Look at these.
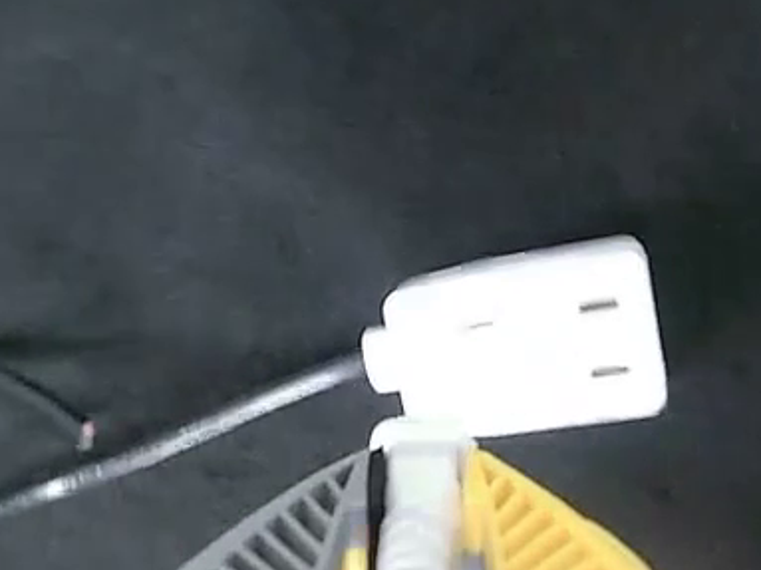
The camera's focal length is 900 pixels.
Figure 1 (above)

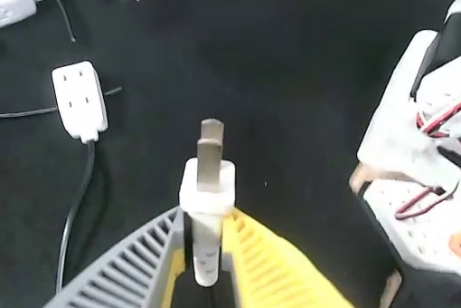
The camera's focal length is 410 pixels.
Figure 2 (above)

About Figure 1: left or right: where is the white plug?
right
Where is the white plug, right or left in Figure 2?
left
